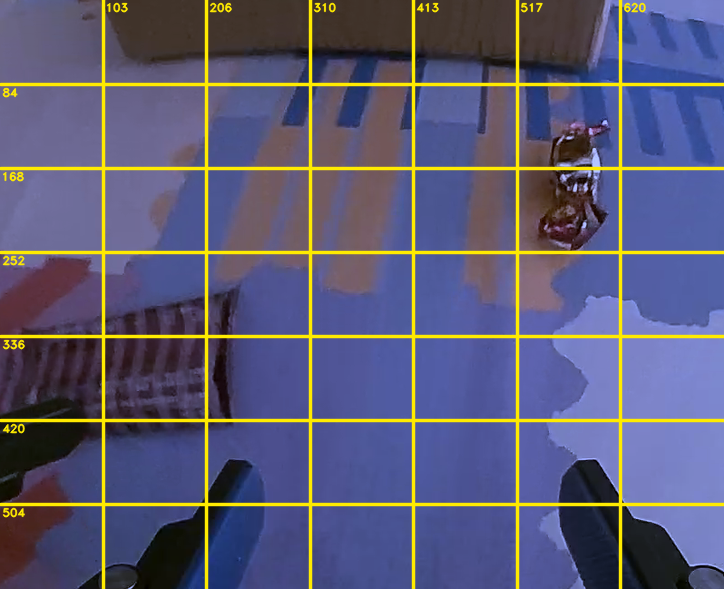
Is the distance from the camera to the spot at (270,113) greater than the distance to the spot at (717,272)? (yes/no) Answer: Yes
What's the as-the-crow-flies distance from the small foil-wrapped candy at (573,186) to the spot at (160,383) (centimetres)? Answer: Around 14.4 cm
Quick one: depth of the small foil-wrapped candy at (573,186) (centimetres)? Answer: Around 17.0 cm
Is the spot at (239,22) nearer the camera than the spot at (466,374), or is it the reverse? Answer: The spot at (466,374)
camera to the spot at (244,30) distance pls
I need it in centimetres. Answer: Around 23.3 cm
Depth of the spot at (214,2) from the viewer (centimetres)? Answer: Around 22.0 cm
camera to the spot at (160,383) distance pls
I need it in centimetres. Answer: Around 16.1 cm
